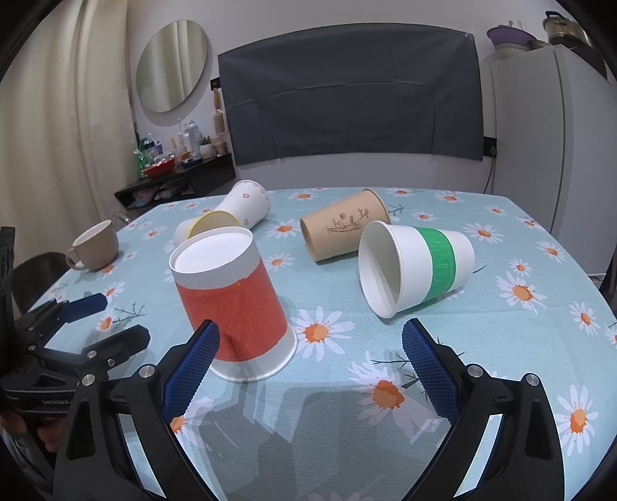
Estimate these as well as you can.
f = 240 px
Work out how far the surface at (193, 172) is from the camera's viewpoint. 844 mm
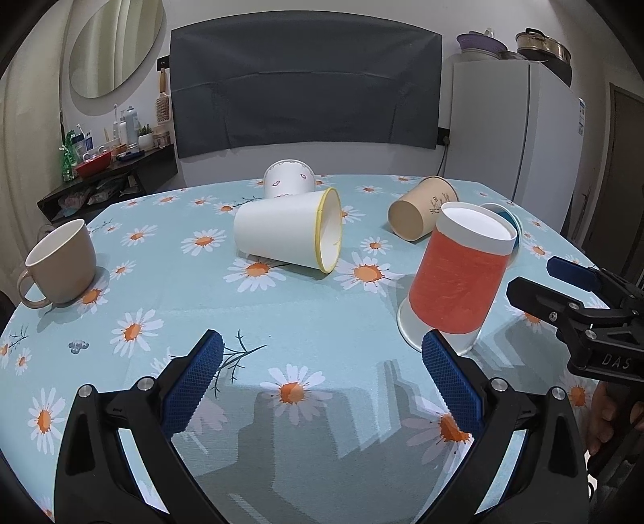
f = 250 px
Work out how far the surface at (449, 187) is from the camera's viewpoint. 282 mm
